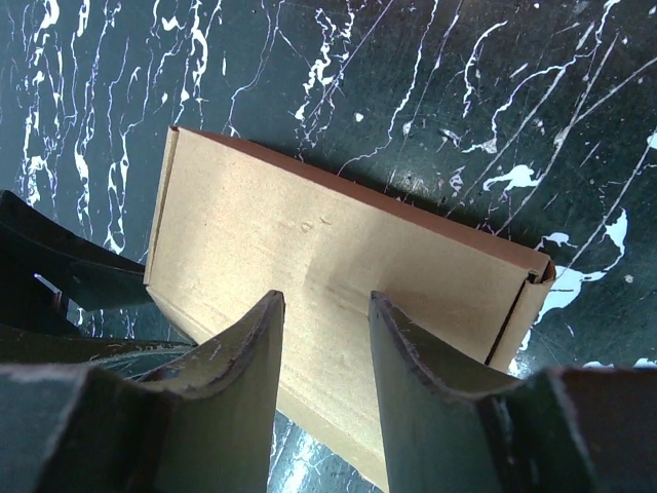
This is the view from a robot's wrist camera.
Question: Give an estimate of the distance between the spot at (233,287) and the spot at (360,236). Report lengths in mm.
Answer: ~72 mm

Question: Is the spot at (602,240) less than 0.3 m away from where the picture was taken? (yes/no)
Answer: yes

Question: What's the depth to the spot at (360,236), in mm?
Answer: ~152 mm

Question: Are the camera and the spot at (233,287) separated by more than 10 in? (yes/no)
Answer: no

